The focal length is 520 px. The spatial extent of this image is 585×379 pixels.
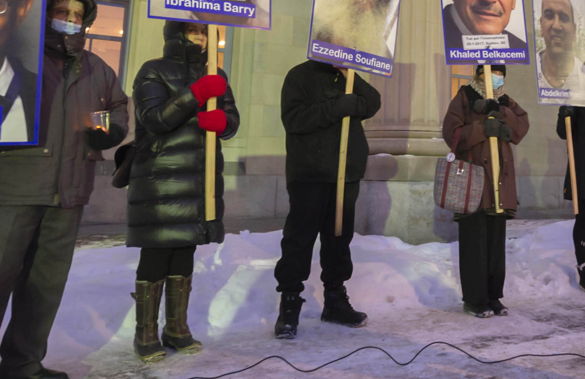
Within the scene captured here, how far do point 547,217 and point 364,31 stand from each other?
6572mm

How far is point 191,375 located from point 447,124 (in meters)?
3.00

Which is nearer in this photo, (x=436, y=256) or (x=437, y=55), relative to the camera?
(x=436, y=256)

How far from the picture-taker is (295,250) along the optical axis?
3883 mm

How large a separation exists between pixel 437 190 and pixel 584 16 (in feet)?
11.4

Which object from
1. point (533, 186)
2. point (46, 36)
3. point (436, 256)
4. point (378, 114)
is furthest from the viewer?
point (533, 186)

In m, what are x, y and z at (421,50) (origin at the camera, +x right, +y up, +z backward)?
(1.97, 2.10, -7.77)

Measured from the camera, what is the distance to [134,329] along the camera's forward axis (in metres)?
3.88

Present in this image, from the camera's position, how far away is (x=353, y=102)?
3.84 meters

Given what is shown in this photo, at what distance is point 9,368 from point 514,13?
192 inches

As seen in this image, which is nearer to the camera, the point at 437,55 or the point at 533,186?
the point at 437,55

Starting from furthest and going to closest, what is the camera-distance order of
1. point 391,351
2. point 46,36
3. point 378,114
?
point 378,114 > point 391,351 > point 46,36

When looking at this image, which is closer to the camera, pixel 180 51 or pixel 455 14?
pixel 180 51

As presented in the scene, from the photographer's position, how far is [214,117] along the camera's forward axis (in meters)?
3.32

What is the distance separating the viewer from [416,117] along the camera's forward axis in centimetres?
760

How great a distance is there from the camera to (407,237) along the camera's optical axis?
23.4ft

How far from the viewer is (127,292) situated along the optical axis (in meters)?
4.10

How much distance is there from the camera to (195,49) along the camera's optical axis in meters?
3.54

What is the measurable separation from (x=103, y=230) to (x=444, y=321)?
15.4ft

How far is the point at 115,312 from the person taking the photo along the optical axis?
3926 mm

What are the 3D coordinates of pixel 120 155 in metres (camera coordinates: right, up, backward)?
(-1.11, 0.23, -3.42)

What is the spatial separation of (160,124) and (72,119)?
0.52 meters

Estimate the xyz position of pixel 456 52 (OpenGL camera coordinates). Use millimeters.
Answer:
(1512, 1265, -4721)
